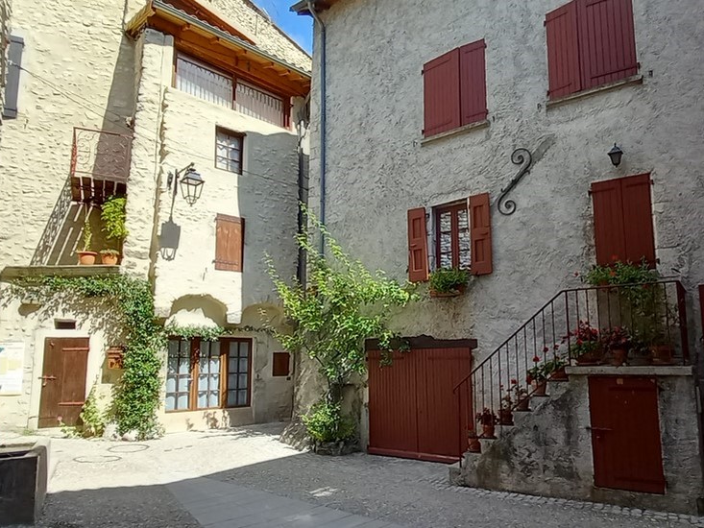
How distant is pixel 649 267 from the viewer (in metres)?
6.84

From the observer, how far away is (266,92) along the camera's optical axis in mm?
13830

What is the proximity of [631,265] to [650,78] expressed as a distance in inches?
96.1

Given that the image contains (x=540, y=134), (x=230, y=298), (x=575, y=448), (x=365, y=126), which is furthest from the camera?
(x=230, y=298)

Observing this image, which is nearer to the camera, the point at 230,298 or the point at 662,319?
the point at 662,319

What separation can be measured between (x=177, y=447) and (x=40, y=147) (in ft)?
22.5

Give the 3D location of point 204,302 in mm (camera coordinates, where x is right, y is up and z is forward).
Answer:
(-2939, -781, 12145)

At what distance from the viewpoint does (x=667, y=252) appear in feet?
22.4

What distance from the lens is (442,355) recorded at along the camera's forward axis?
859 cm

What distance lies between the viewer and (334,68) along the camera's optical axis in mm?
11164

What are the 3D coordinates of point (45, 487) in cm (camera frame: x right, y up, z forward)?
(-312, -229, 631)

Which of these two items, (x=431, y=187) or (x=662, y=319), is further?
(x=431, y=187)

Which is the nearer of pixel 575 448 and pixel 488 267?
pixel 575 448

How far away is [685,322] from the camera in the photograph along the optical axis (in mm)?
6316

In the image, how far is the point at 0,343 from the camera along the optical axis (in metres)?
10.9

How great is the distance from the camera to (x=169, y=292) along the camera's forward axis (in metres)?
11.5

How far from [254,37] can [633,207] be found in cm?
1122

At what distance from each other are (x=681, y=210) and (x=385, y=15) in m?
6.15

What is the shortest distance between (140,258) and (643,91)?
9.08 m

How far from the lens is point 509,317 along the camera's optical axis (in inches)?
316

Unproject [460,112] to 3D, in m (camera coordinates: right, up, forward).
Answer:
(1.68, 2.32, 9.02)

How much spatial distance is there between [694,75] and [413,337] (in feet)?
16.8

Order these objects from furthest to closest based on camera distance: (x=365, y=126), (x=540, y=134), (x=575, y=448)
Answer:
1. (x=365, y=126)
2. (x=540, y=134)
3. (x=575, y=448)
